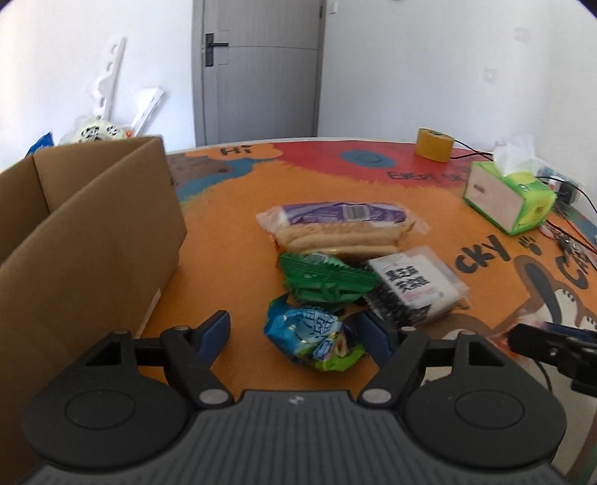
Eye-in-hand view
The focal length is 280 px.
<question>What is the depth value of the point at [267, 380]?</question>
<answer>That's 13.7 centimeters.</answer>
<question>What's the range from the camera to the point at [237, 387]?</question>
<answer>The camera is 13.3 centimeters from the point at [237, 387].</answer>
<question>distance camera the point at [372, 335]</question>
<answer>It's about 12.0 centimeters away.</answer>
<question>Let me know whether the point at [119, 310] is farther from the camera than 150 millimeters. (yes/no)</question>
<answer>No</answer>
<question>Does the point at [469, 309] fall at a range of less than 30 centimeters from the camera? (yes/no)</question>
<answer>Yes</answer>
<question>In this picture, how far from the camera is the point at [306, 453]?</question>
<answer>I'd say 4.3 centimeters.</answer>
